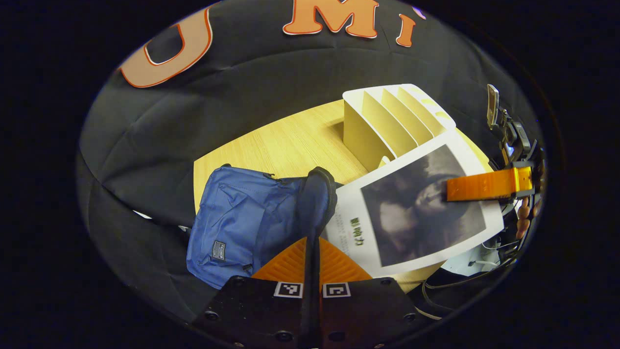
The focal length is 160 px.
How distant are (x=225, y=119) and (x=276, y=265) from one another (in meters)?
0.538

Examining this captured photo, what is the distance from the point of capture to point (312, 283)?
2.79 inches

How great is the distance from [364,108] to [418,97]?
235 millimetres

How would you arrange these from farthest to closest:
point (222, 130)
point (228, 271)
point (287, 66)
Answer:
point (222, 130) → point (287, 66) → point (228, 271)

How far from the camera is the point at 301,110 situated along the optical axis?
59.1 centimetres

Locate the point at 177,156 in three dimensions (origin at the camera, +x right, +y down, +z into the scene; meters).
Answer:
(-0.528, -0.085, 0.446)

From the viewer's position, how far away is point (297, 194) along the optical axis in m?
0.327

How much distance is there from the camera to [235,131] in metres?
0.532

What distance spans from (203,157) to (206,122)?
201 millimetres

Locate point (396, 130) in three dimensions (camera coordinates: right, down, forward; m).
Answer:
(0.219, -0.126, 0.334)

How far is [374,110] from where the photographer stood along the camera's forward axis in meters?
0.372

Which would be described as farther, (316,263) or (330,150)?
(330,150)

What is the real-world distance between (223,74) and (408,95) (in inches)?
22.76

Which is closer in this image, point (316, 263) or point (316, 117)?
point (316, 263)

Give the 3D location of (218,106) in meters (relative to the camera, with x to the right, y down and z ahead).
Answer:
(-0.289, -0.249, 0.388)

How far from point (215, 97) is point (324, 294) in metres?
0.535

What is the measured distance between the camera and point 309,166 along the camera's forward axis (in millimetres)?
463

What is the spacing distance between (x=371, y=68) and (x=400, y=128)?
15.65 inches

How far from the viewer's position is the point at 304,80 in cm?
44.7

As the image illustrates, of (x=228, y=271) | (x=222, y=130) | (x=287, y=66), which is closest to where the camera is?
(x=228, y=271)

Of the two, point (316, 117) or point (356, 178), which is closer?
point (356, 178)

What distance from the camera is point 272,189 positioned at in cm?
33.0

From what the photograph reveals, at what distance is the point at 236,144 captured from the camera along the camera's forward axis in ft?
1.829
